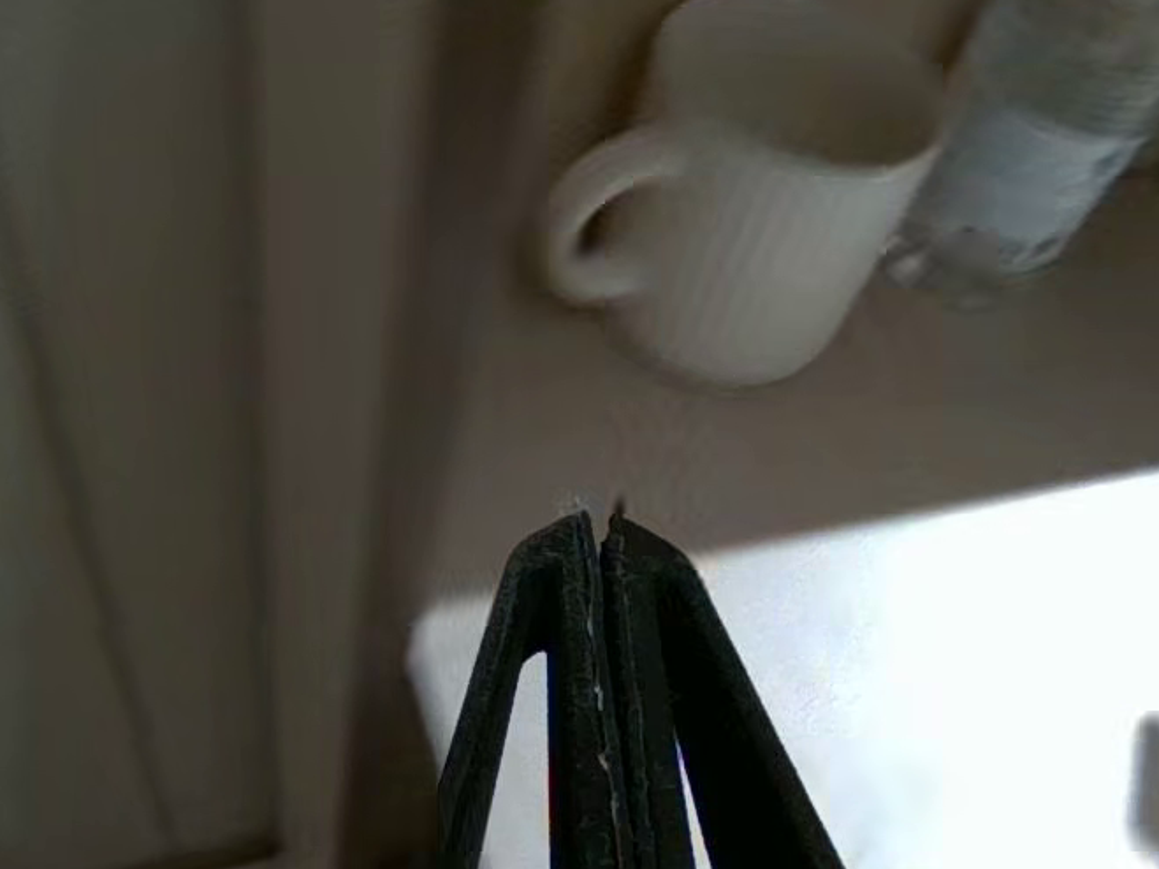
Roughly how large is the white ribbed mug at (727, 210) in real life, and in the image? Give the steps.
Real span ≈ 12.7 cm
Edges: (639, 345), (854, 17)
Apparent span = sqrt((854 - 639)^2 + (345 - 17)^2) = 392 px
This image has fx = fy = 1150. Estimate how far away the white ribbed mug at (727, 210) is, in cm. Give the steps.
Depth = focal length * real span / apparent span = 1150 * 12.7 / 392 = 37.3 cm
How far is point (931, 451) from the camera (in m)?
0.409
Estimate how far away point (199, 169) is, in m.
0.311
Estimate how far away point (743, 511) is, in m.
0.384
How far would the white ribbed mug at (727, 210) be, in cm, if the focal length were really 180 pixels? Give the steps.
Depth = focal length * real span / apparent span = 180 * 12.7 / 392 = 5.8 cm
